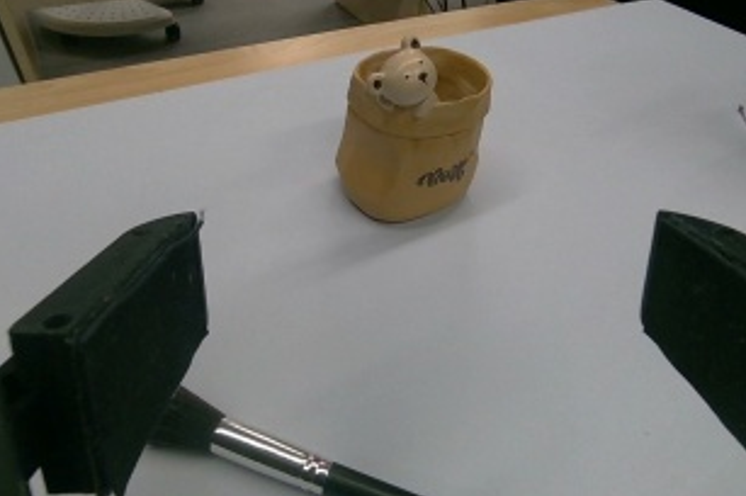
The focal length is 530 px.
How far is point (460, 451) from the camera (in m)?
0.211
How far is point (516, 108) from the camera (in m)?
0.423
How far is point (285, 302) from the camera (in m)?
0.263
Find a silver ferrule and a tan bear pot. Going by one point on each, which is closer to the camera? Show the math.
Silver ferrule: at (241, 443), depth ≈ 20.1 cm
Tan bear pot: at (407, 154), depth ≈ 27.9 cm
Comparison: 20.1 < 27.9
Closer to the camera: silver ferrule
